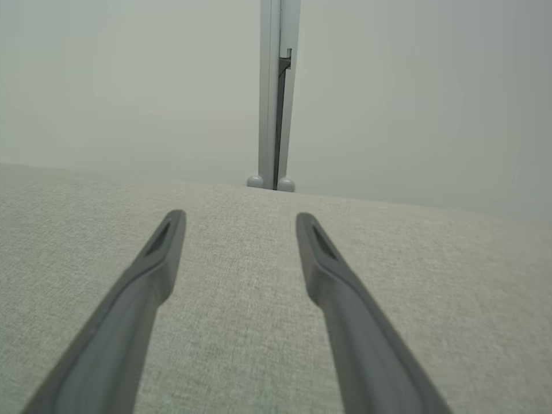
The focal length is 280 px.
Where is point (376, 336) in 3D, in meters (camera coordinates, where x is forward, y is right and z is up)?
(0.065, 0.022, -0.029)

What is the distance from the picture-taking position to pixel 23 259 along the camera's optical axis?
200 millimetres

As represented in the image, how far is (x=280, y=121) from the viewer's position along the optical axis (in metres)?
0.589

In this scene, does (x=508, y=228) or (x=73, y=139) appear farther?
(x=73, y=139)

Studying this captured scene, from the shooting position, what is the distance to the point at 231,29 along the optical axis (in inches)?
19.63

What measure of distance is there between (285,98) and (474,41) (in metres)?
0.312

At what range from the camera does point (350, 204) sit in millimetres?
324

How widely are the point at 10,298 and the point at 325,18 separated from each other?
1.819 ft

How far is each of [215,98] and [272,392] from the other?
54.4cm

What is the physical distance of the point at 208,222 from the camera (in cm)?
26.1

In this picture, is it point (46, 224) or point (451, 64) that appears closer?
point (46, 224)

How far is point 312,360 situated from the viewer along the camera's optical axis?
15.6 centimetres

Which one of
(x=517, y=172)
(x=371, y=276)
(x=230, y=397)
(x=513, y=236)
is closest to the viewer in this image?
(x=230, y=397)

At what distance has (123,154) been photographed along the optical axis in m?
0.666

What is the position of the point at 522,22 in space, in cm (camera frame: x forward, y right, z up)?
(43.9, 37.3, 27.8)

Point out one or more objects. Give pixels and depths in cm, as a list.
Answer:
- grey partition post [271, 91]: 54.9 cm

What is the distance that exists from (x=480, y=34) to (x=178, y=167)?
0.616 meters

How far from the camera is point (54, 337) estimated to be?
0.149m
